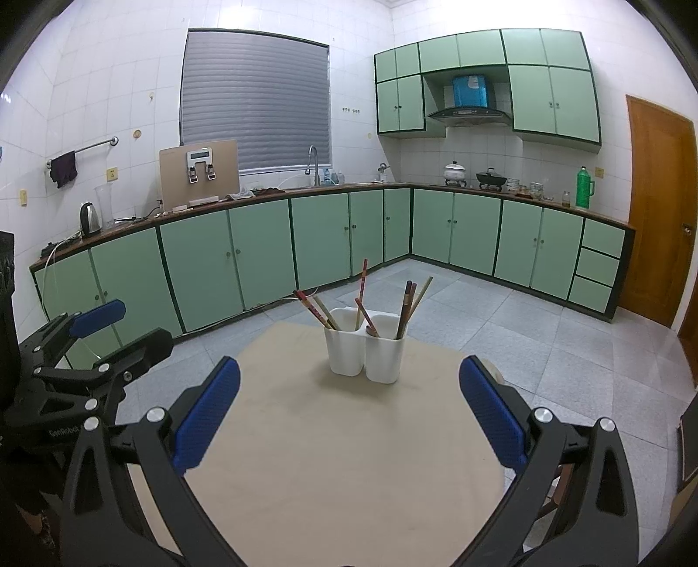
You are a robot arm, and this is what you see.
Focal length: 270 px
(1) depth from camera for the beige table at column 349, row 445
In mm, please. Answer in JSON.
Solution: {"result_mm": 368}
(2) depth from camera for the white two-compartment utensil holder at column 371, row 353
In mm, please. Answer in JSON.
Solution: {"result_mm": 468}
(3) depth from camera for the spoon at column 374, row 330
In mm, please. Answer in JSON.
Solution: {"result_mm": 436}
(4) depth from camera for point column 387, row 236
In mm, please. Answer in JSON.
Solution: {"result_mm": 2418}
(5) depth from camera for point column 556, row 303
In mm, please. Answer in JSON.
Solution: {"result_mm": 1707}
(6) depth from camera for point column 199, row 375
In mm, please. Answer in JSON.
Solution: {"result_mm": 1186}
